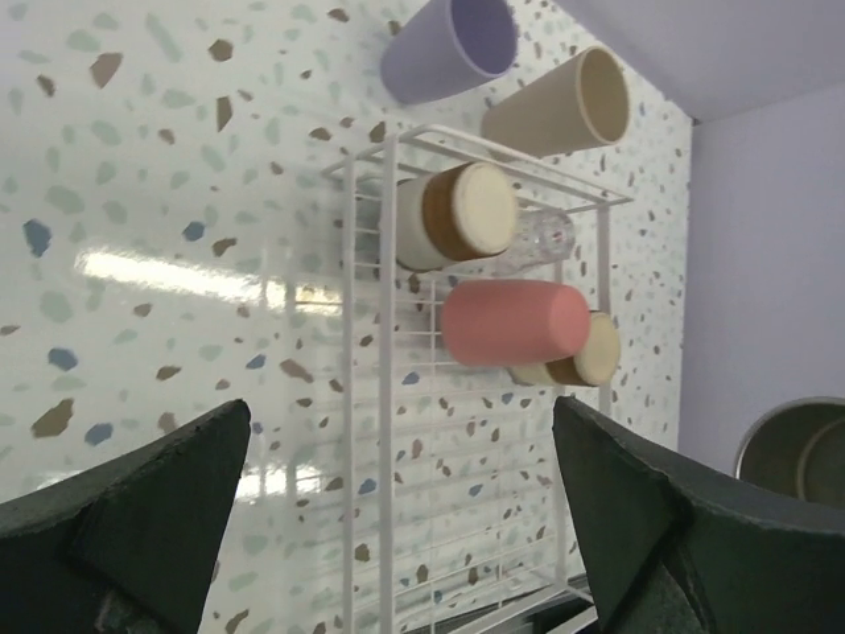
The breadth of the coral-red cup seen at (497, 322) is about 6.6cm.
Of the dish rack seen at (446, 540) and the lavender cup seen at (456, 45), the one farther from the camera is the dish rack.
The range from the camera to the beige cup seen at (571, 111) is 44.8cm.
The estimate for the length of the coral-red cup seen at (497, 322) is 12.1cm.
